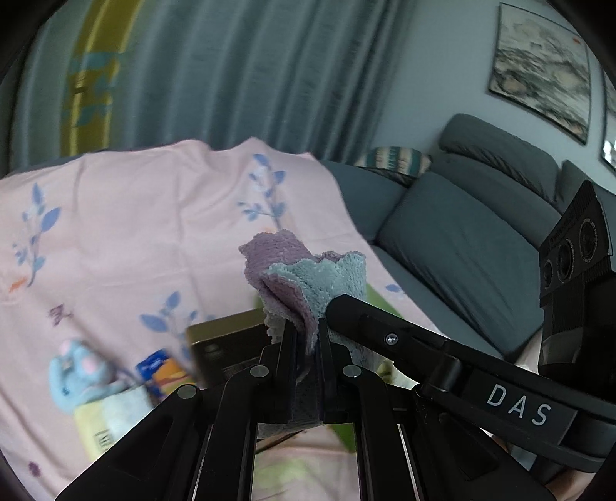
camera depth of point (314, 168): 25.5 in.
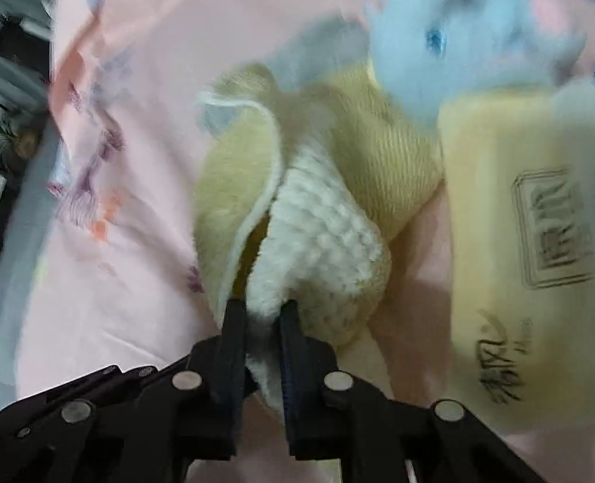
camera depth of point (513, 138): 4.1 in.
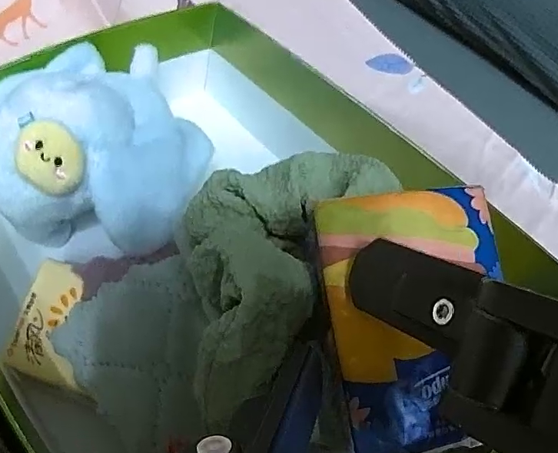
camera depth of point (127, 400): 5.7 in.
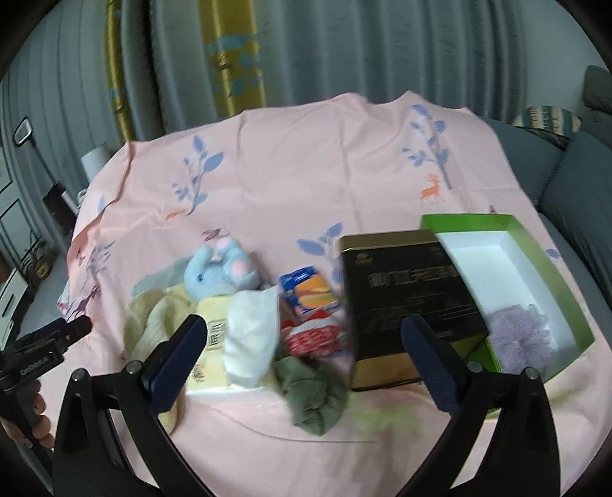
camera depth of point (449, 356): 2.7 in.
